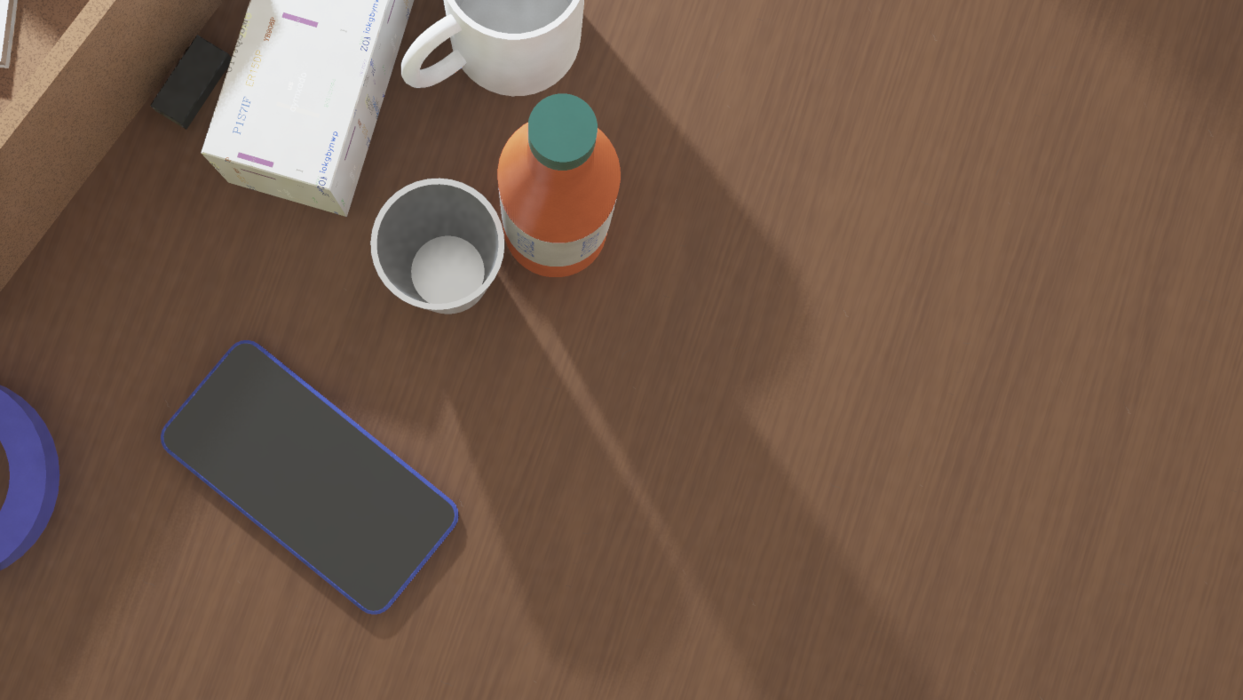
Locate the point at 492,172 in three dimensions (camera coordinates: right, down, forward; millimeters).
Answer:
(-75, -102, 897)

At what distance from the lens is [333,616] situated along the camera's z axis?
866mm

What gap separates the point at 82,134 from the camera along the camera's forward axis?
839 millimetres

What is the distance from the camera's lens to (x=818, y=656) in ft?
2.88

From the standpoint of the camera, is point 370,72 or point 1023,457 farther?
point 1023,457

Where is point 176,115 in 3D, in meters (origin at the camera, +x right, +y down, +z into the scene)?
(-0.251, -0.132, 0.877)

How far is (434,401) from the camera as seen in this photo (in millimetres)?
882

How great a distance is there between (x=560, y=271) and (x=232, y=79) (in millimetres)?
204

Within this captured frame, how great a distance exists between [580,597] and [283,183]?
281 millimetres

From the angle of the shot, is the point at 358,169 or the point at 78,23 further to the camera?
the point at 358,169

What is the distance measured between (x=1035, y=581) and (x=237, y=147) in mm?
504

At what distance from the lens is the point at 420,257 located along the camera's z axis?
2.906ft

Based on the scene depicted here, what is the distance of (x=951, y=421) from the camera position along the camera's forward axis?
89.7cm

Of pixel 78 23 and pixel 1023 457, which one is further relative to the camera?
pixel 1023 457

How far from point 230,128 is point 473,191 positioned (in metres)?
0.14

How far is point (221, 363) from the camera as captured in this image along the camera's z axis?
869mm

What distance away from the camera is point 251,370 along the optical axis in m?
0.87
